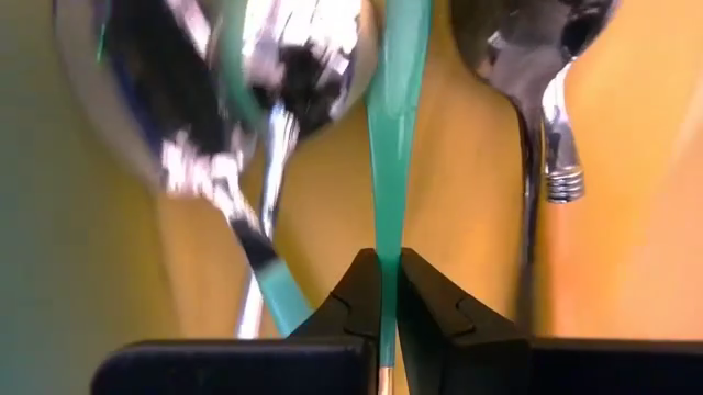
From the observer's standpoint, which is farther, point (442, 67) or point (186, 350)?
point (442, 67)

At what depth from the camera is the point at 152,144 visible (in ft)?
0.299

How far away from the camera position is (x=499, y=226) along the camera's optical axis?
121 mm

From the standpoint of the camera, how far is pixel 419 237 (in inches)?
4.70

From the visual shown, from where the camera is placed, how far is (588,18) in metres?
0.086

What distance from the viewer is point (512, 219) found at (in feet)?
0.395

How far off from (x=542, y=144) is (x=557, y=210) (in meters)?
0.027

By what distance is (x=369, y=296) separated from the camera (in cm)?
7.3

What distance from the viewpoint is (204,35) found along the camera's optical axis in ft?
0.271

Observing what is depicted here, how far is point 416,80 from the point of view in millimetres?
96

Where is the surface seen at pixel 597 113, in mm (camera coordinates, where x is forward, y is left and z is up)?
(111, -76, 28)

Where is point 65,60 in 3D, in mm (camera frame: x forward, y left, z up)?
(85, 70, 34)

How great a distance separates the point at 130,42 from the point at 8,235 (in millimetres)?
69

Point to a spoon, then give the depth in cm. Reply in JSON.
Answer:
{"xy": [392, 143], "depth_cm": 9.7}

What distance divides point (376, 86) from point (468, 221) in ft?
0.181

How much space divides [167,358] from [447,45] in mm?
95

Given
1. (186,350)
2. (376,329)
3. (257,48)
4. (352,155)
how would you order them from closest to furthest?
1. (186,350)
2. (376,329)
3. (257,48)
4. (352,155)

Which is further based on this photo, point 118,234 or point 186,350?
point 118,234
